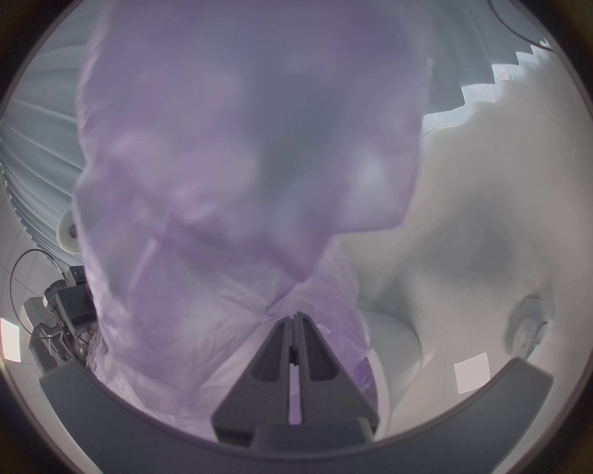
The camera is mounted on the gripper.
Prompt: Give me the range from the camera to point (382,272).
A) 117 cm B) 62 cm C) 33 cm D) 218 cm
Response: C

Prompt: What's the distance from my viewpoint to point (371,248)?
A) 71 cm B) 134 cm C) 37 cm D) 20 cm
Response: C

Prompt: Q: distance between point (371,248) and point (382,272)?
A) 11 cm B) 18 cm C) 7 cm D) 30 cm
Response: C

